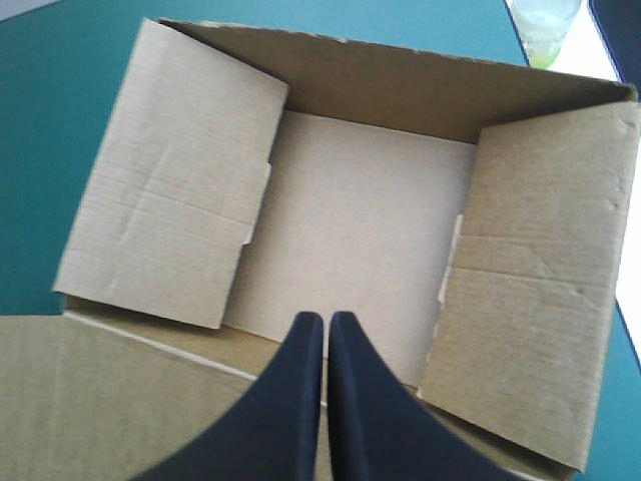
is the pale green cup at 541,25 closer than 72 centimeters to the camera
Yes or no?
Yes.
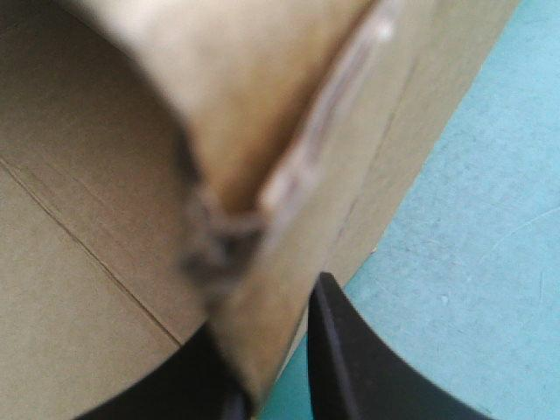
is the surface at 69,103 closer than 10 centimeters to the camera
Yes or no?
No.
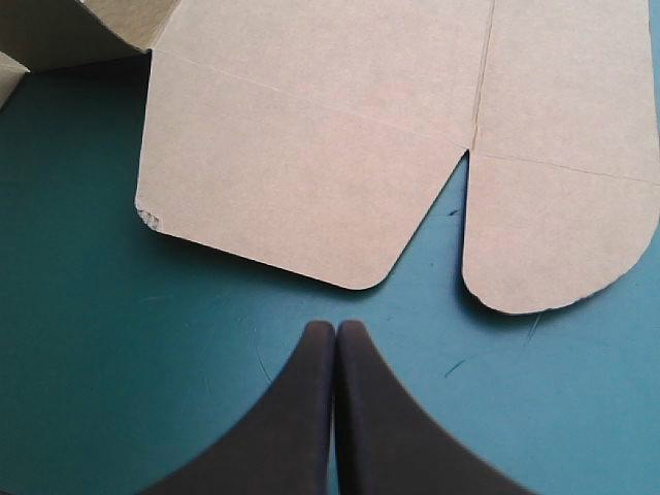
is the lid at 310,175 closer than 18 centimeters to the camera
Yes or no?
No.
